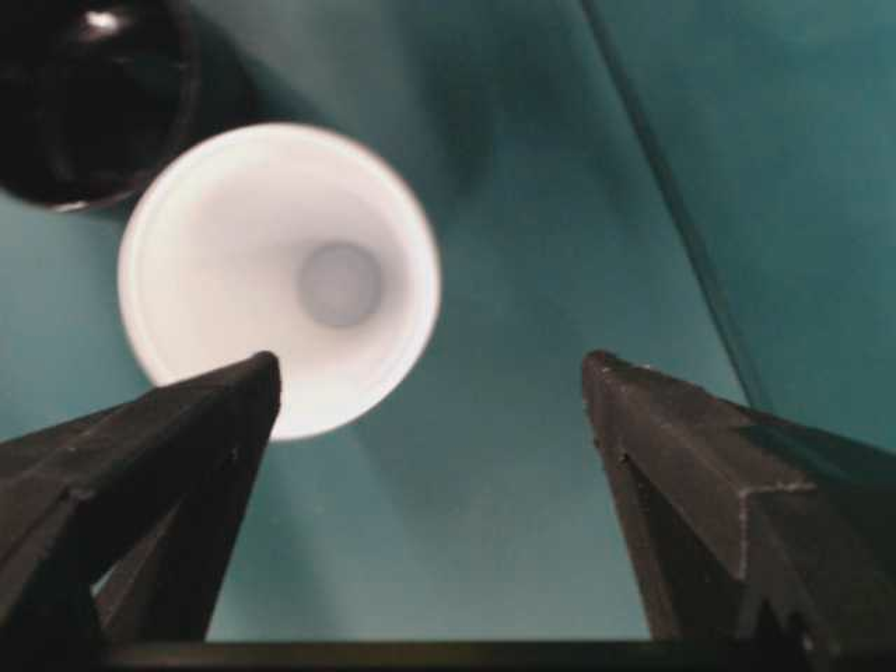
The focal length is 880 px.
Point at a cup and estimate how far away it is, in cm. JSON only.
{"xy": [277, 238], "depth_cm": 27.1}
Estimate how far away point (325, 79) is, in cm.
29.4
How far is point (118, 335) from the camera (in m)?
0.304
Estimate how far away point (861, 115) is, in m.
0.283
